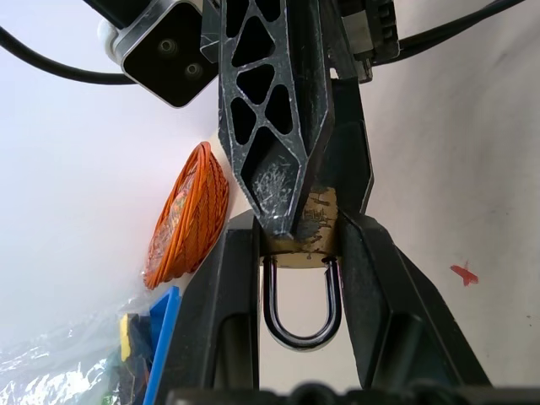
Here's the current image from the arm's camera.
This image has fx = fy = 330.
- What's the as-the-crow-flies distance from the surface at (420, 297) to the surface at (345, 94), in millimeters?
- 89 mm.
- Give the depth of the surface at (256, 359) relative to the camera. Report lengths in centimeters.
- 6.8 cm.
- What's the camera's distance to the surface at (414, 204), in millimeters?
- 207 mm.
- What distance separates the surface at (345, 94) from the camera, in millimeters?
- 128 mm.
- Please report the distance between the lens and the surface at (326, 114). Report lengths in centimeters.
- 7.1 cm.
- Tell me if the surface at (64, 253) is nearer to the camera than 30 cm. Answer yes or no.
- No.
